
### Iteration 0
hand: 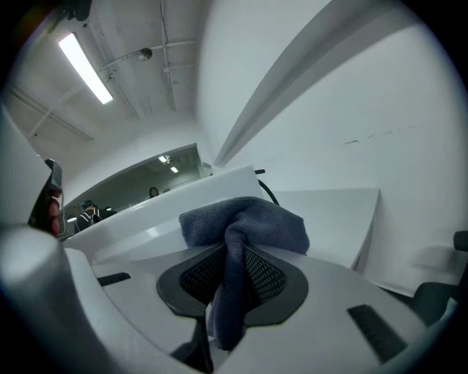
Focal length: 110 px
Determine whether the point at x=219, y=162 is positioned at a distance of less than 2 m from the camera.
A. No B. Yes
A.

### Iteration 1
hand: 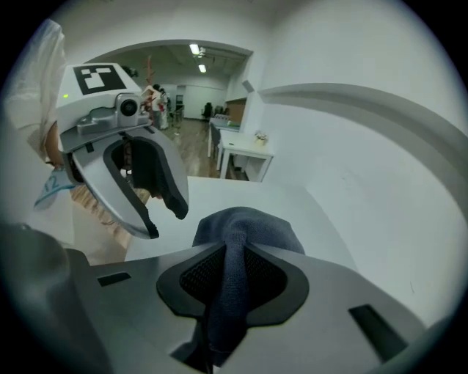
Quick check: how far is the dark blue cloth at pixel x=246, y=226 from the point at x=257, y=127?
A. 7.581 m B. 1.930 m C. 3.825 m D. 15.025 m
B.
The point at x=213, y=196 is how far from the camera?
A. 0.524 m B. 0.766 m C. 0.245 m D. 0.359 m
A.
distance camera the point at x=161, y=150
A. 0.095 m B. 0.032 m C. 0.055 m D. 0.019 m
A.
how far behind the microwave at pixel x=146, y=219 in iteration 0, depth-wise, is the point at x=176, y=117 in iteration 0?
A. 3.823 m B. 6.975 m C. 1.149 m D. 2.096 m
D.
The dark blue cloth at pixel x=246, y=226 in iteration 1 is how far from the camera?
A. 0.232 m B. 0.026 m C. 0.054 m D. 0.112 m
D.
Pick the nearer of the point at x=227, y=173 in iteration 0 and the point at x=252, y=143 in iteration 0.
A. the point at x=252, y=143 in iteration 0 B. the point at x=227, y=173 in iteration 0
B.
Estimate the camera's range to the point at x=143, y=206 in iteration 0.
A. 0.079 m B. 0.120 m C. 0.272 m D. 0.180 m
B.
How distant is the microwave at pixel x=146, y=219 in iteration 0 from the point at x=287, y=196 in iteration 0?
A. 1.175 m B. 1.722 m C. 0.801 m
C.
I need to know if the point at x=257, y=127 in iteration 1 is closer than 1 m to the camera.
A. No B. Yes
A.
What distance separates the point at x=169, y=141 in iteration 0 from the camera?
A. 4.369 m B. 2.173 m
B.
